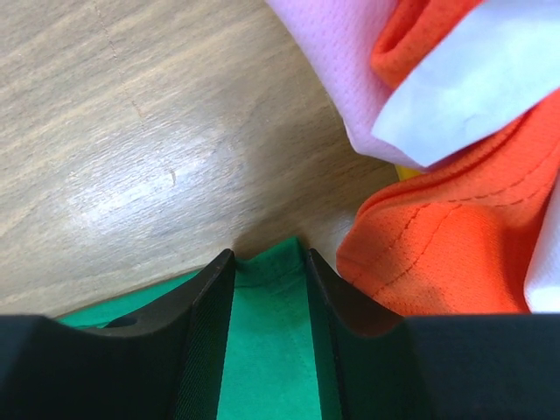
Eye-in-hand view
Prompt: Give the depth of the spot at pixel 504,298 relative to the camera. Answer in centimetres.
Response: 8.5 centimetres

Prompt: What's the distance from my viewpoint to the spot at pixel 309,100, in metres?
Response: 0.133 metres

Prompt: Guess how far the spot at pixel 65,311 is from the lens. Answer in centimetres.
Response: 16.5 centimetres

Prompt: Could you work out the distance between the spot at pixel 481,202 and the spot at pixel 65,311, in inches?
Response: 7.2 inches

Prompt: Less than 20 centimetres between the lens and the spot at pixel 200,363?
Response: Yes

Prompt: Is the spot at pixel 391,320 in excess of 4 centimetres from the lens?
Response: Yes

